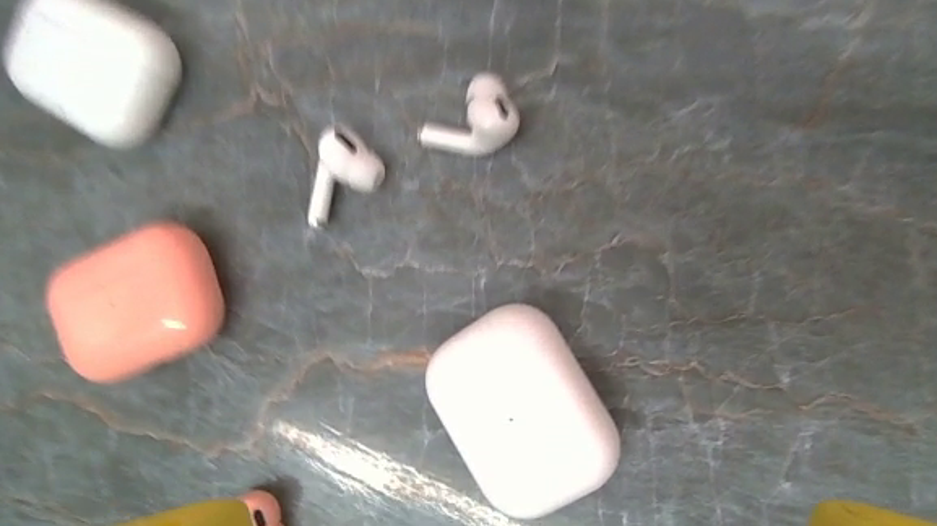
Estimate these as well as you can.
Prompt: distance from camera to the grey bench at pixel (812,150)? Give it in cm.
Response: Roughly 18.4 centimeters

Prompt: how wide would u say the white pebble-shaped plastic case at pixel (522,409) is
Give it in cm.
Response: Roughly 4.3 centimeters

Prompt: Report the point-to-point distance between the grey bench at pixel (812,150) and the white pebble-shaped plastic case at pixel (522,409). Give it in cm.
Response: Roughly 11.3 centimeters

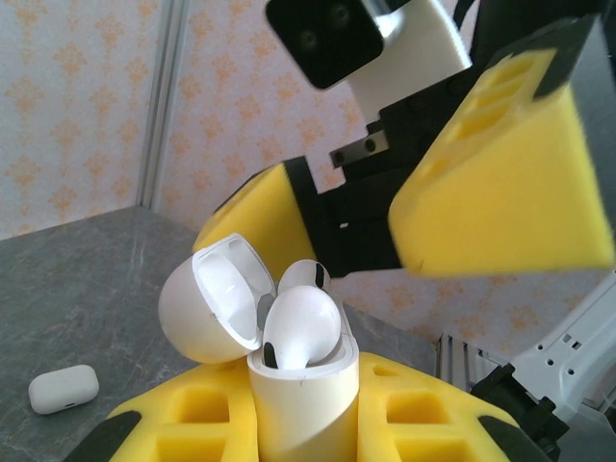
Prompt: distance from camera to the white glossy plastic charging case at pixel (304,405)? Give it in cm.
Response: Roughly 6.3 centimeters

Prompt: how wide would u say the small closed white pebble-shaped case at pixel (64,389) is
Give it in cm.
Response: Roughly 4.2 centimeters

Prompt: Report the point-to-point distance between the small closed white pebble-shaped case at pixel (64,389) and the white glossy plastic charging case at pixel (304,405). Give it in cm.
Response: Roughly 41.8 centimeters

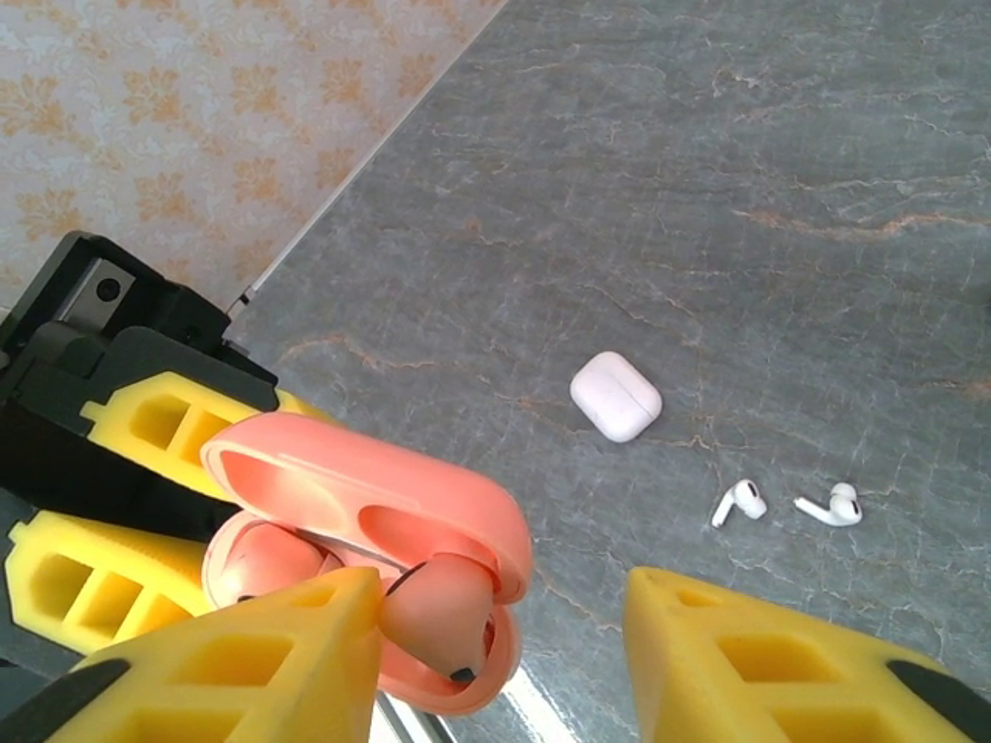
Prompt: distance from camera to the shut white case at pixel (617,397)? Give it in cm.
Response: Roughly 39.1 centimeters

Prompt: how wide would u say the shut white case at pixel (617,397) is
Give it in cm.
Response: Roughly 5.8 centimeters

